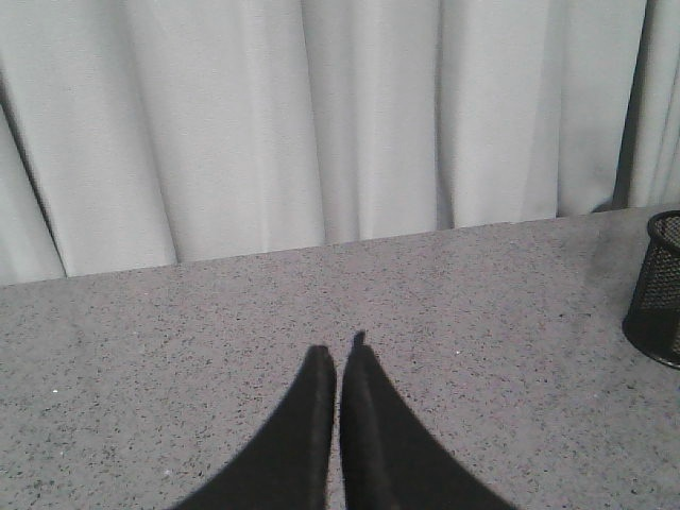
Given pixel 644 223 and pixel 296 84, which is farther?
pixel 644 223

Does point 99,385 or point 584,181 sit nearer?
point 99,385

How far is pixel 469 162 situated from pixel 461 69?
9.9 cm

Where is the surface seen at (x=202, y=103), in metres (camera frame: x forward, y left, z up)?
(0.499, 0.132, 0.122)

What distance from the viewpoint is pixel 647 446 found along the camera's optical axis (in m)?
0.333

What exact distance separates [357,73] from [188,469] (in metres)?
0.372

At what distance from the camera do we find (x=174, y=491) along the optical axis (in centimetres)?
31.2

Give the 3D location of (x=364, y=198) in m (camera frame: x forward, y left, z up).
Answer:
(0.570, -0.026, 0.037)

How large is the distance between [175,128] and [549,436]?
41.3 cm

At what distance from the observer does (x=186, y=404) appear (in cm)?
37.1

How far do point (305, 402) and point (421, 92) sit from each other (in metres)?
0.491

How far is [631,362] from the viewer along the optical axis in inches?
15.79

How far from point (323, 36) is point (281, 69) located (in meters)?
0.059

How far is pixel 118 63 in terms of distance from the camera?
1.485 ft

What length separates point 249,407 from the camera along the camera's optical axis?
368 millimetres

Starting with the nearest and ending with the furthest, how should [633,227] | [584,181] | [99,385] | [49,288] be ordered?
1. [99,385]
2. [49,288]
3. [633,227]
4. [584,181]

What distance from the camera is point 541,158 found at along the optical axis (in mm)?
584

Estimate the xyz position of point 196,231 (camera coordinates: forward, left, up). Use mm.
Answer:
(559, 155, 1)

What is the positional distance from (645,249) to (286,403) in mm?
571

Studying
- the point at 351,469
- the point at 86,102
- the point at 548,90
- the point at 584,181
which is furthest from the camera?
the point at 584,181

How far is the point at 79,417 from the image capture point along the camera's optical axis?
363 mm

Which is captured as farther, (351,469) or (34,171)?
(34,171)

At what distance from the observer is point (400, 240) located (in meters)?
0.578
